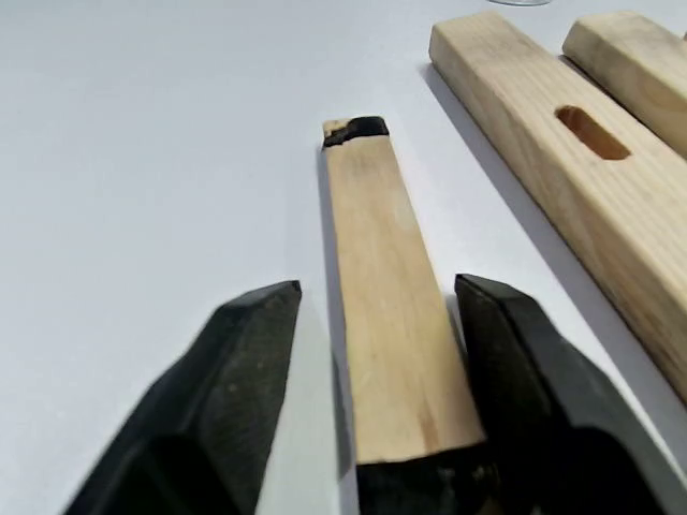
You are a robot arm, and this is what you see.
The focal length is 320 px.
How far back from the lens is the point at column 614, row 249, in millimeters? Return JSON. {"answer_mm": 95}
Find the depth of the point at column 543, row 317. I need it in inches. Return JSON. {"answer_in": 2.5}
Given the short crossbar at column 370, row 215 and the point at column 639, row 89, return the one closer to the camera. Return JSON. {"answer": "short crossbar at column 370, row 215"}
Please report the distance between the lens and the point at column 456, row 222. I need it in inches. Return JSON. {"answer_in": 5.0}
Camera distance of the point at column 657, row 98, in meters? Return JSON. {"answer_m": 0.129}
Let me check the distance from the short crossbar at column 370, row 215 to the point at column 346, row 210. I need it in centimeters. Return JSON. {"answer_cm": 0.9}
